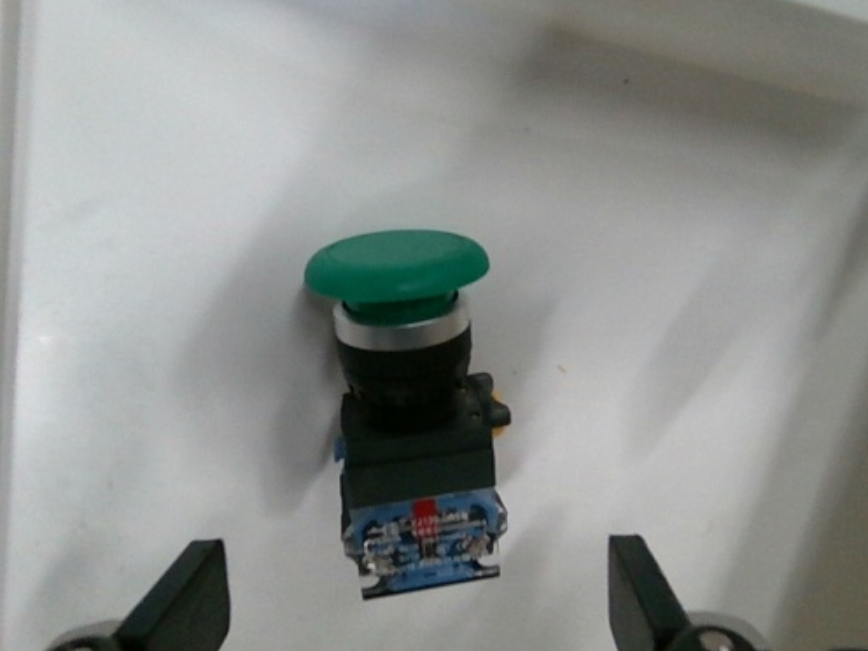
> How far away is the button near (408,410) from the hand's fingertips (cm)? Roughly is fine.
3 centimeters.
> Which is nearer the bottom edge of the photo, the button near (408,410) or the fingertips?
The fingertips.
